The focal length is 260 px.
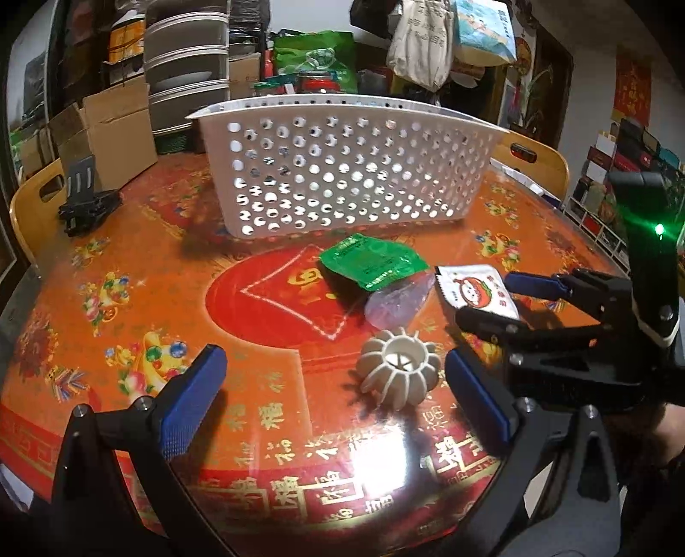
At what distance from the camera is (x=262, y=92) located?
526 millimetres

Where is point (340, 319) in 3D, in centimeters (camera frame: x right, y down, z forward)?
(0.4, 3.3, 19.0)

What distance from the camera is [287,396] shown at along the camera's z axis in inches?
5.59

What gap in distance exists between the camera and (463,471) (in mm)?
103

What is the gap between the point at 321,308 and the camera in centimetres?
19.7

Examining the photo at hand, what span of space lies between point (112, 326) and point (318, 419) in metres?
0.185

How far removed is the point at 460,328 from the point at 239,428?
0.153 meters

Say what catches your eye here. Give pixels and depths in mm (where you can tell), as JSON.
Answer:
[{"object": "white ribbed soft ball", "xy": [398, 369], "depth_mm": 128}, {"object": "black clamp stand", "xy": [86, 202]}, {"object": "round table", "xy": [129, 300], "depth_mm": 185}, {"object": "white perforated basket", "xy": [343, 172], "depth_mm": 216}]

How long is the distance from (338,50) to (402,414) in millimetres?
1514

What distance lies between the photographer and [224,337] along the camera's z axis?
17.0 centimetres

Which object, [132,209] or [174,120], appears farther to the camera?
[174,120]

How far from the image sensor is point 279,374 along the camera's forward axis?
153 millimetres

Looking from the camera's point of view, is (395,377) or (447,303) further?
(447,303)

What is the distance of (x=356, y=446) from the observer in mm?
121

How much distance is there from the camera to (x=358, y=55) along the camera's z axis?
44.79 inches

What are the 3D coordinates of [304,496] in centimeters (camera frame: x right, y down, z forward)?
(-1.5, 11.1, 9.6)

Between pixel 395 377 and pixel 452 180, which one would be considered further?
pixel 452 180

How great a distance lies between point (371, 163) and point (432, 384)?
0.182m
